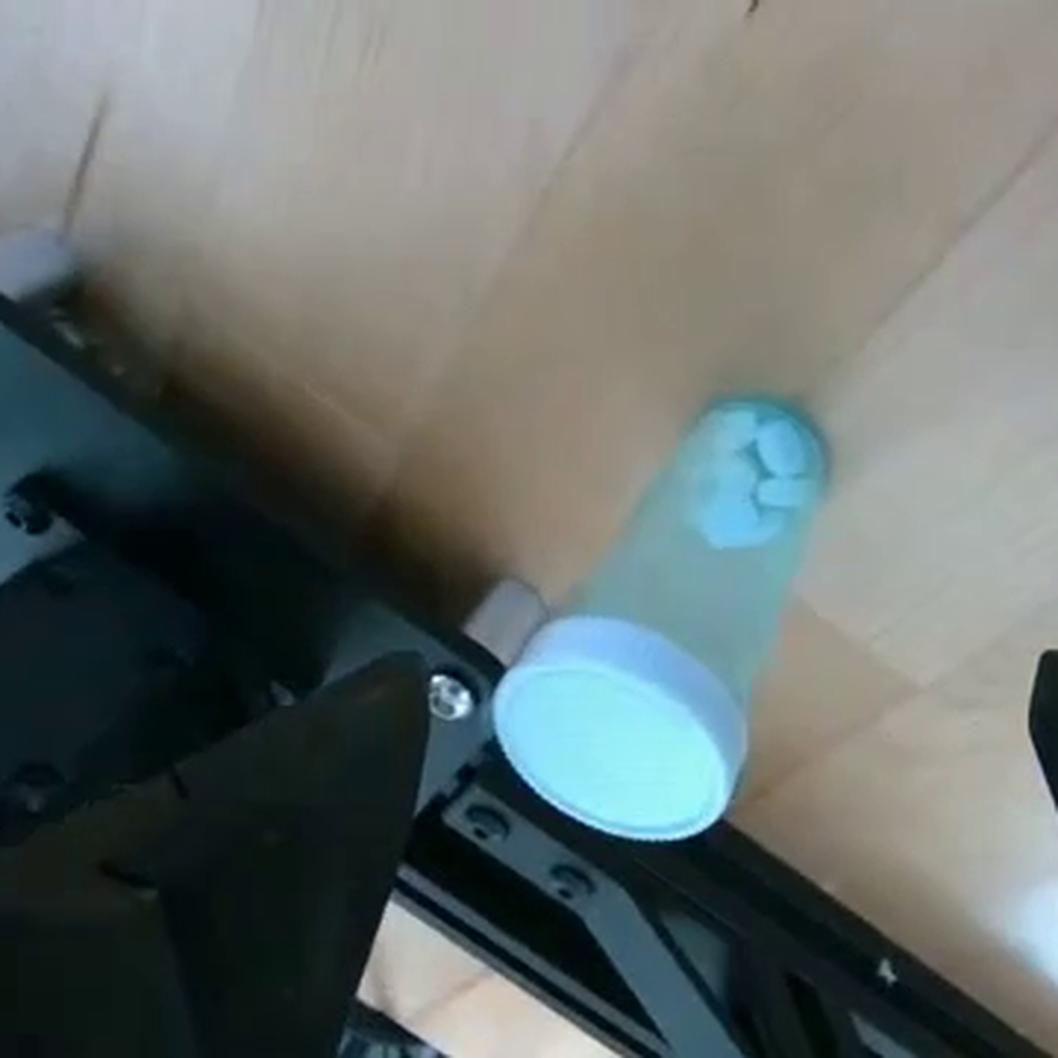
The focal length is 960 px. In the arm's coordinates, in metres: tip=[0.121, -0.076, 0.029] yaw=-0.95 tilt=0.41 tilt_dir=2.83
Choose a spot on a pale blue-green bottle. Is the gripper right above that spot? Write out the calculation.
Pale blue-green bottle: at (659, 662)
Going straight down, the gripper lands at: (725, 704)
Gap right in the image ≈ -0.005 m
Gap up in the image ≈ 0.013 m
Image right, in the arm's axes = (cos(yaw), sin(yaw)) = (cos(-0.95), sin(-0.95)) = (0.582, -0.813)
Image up, in the arm's axes = (-sin(yaw), cos(yaw)) = (0.813, 0.582)
Move = gap right × image right + gap up × image up = -0.005 × (0.582, -0.813) + 0.013 × (0.813, 0.582) = (0.008, 0.012) m
Goal = tip + move = (0.121, -0.076) + (0.008, 0.012) = (0.129, -0.064) m
Length of the move = √(0.008² + 0.012²) = 0.014 m
Lined up (within 0.02 m)? 0.014 < 0.02, so yes
